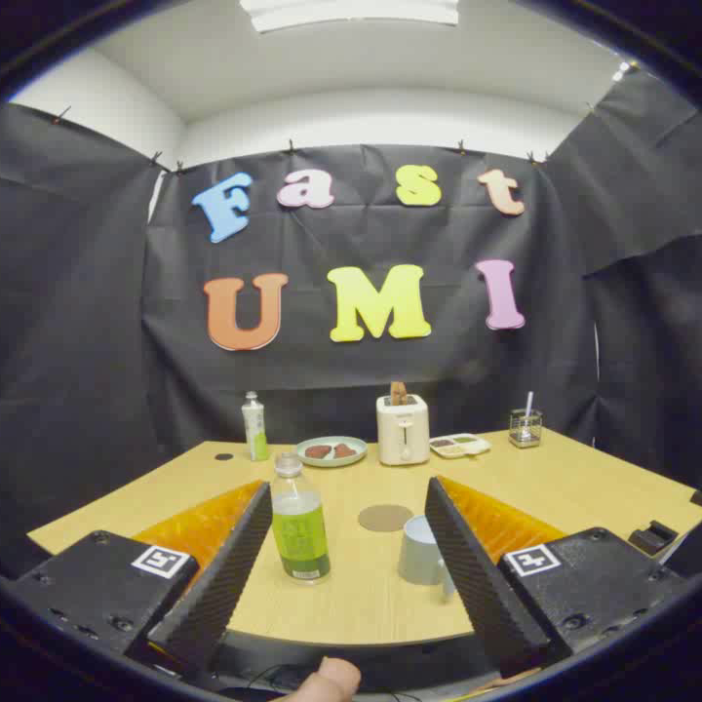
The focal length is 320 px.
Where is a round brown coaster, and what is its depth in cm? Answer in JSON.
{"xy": [380, 518], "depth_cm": 45.8}
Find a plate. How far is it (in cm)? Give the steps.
Position in the image: (350, 442)
Opposite edges: (294, 451), (366, 451)
Span in pixels = 366 − 294 = 72 px
Physical span ≈ 20.1 cm
Distance = focal length × physical span ÷ span in pixels = 320 × 20.1 ÷ 72 = 89.3 cm
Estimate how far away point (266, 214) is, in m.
1.077
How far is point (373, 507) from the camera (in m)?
0.499
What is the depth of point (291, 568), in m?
0.276
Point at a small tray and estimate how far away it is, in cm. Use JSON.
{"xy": [454, 445], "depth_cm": 80.0}
